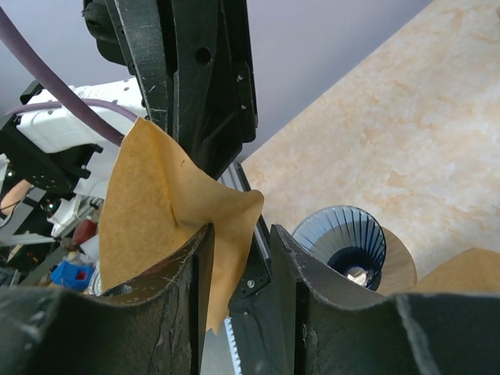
Looking at the image, how far left or right of the fingertips is the brown paper coffee filter @ column 160, row 198? No need to be exact.
=> left 35 mm
